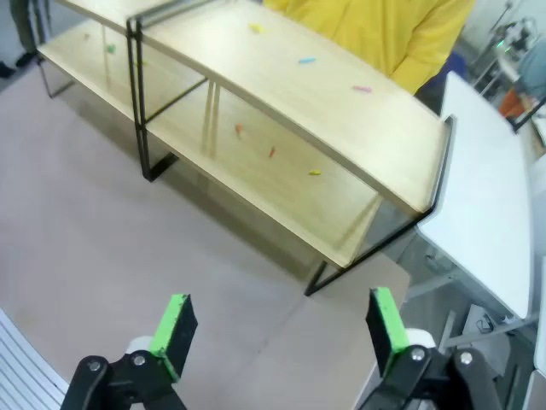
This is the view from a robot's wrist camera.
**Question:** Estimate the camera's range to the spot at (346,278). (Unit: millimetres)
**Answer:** 626 mm

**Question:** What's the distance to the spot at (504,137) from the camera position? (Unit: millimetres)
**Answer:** 1183 mm

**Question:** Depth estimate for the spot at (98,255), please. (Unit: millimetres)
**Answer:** 512 mm

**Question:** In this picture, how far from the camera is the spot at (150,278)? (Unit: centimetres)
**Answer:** 52.3 cm

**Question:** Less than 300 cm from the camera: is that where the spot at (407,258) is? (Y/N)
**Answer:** Y

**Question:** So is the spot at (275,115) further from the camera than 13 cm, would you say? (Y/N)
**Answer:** Y

